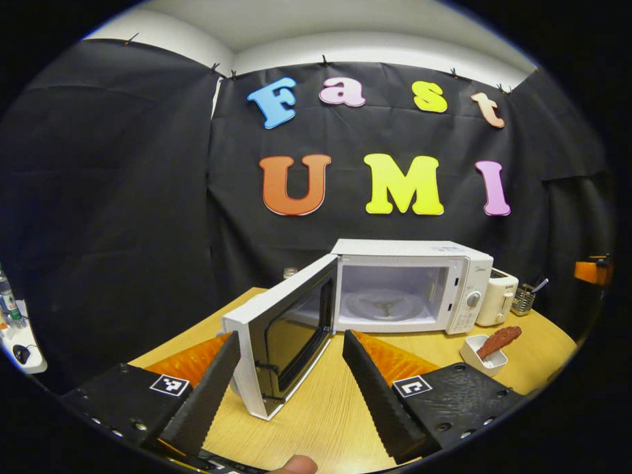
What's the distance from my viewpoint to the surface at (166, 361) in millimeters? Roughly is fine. 76mm
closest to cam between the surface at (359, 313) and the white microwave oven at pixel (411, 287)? the surface at (359, 313)
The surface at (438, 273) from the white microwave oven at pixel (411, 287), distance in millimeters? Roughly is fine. 198mm
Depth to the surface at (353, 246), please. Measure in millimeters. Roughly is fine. 577mm
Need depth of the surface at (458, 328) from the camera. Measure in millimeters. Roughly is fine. 433mm
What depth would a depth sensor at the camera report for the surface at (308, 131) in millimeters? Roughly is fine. 875mm
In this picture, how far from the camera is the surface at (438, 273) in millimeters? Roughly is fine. 497mm
